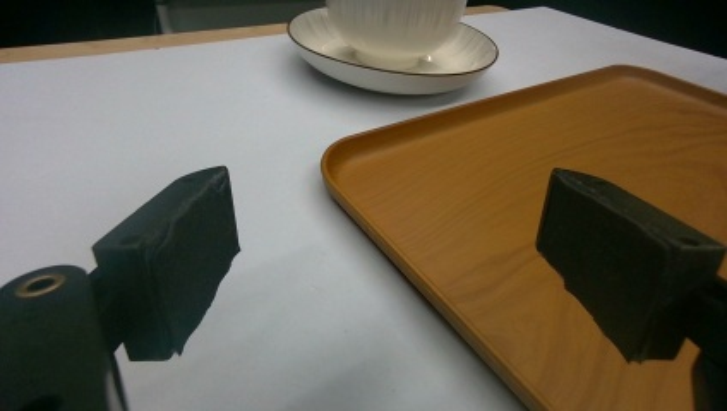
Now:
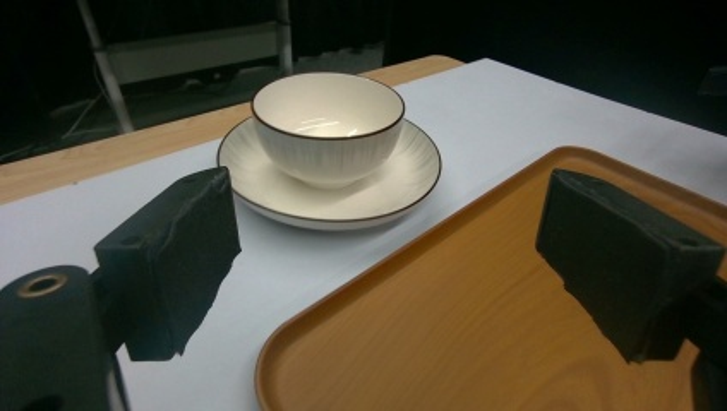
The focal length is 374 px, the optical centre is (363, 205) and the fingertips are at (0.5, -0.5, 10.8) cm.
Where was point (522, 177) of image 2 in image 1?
[574, 80]
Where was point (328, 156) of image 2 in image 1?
[395, 16]
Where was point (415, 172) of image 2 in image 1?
[471, 63]
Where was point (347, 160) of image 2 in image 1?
[412, 23]
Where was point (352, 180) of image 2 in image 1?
[412, 54]
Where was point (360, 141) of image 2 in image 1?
[427, 2]
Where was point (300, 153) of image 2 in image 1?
[369, 9]
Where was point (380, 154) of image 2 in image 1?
[443, 23]
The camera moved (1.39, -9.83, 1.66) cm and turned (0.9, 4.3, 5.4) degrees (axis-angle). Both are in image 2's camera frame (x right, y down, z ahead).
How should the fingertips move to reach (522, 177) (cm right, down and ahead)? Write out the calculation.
Match in image 1: (574, 80)
Lens distortion: small
Without the rotation = (574, 80) rotated by (-0.9, -4.3, -5.4) degrees = (526, 74)
Shift in y = 74 - 177 = -103 px
Pixels from centre = 74 - 205 = -131 px
Depth = (focal length * move down - pixels from centre * move ahead) / shift = (374 * (-9.83) - (-131) * 1.66) / (-103) = (-3676.42 - (-217.46)) / (-103) = -3458.96 / (-103) = 33.6 cm
Right of the camera = (x - centre x) * depth / focal length = (522 - 363) * 33.6 / 374 = 14.3 cm
Down from the camera = (y - centre y) * depth / focal length = (177 - 205) * 33.6 / 374 = -2.5 cm
Offset = (right, down, depth) - fingertips = (14.3, -2.5, 33.6) - (0.5, -0.5, 10.8) = (13.8, -2.0, 22.8) cm
Is that point where the fingertips would close? no
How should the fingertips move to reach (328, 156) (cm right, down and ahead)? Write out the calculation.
Match in image 1: (395, 16)
Lens distortion: small
Without the rotation = (395, 16) rotated by (-0.9, -4.3, -5.4) degrees = (349, 23)
Shift in y = 23 - 156 = -133 px
Pixels from centre = 23 - 205 = -182 px
Depth = (focal length * move down - pixels from centre * move ahead) / shift = (374 * (-9.83) - (-182) * 1.66) / (-133) = (-3676.42 - (-302.12)) / (-133) = -3374.3 / (-133) = 25.4 cm
Right of the camera = (x - centre x) * depth / focal length = (328 - 363) * 25.4 / 374 = -2.4 cm
Down from the camera = (y - centre y) * depth / focal length = (156 - 205) * 25.4 / 374 = -3.3 cm
Offset = (right, down, depth) - fingertips = (-2.4, -3.3, 25.4) - (0.5, -0.5, 10.8) = (-2.9, -2.8, 14.6) cm
Is that point where the fingertips would close? no
